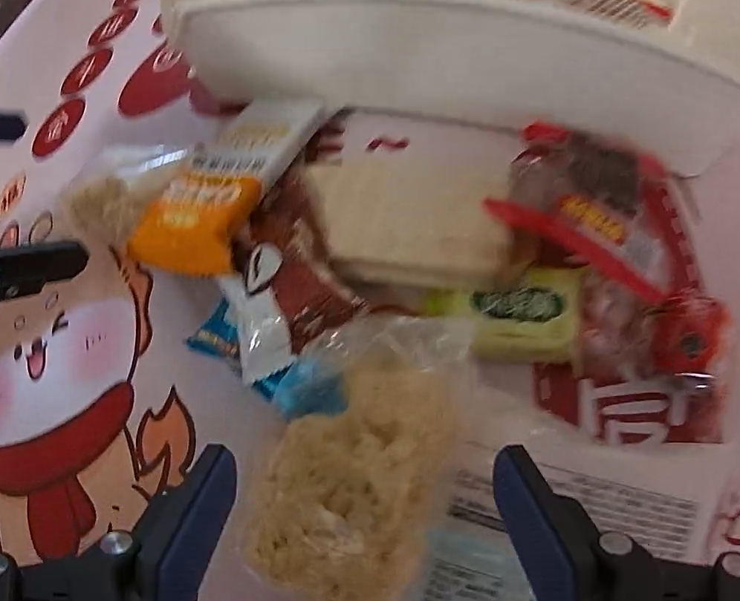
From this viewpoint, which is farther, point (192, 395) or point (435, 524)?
point (192, 395)

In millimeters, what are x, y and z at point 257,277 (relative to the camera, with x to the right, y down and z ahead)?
(-41, -9, 163)

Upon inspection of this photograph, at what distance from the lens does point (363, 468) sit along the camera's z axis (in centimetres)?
12.2

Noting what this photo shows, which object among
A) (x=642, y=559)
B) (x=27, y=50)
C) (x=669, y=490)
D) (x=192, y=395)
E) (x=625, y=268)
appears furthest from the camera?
(x=27, y=50)

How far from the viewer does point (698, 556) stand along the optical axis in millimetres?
113

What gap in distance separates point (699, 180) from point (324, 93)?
0.679 feet

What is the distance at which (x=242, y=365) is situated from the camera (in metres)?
0.161

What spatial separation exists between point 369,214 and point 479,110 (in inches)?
3.20

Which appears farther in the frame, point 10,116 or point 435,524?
point 10,116

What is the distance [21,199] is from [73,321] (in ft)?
0.441

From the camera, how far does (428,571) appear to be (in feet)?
0.422

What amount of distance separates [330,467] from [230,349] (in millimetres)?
69

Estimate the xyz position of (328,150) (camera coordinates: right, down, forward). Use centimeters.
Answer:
(-2.1, -7.6, 22.2)

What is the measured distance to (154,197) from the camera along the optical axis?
0.174m

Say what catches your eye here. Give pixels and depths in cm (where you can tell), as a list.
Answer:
- beige wafer block [414, 214]: 17.7 cm
- white divided tray [437, 37]: 16.4 cm
- green packet [525, 310]: 16.6 cm
- printed label sheet [511, 563]

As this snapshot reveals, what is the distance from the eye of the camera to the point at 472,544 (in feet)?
0.420

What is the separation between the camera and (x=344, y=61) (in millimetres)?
191

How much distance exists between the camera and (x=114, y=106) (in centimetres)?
26.9
